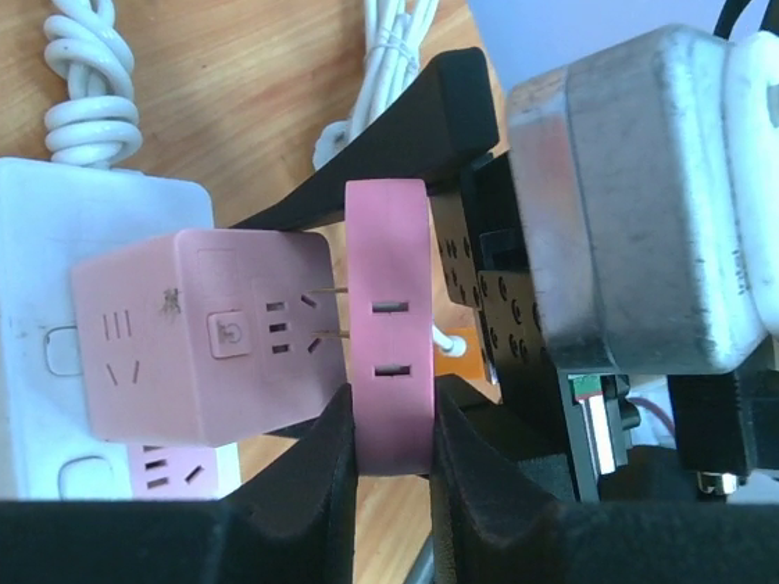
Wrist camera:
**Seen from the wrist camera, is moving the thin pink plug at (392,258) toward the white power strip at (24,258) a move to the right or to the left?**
Left

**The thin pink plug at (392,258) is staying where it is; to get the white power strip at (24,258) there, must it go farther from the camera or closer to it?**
Closer

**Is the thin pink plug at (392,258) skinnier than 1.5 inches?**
Yes

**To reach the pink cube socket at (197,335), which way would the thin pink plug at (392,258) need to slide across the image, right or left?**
Left

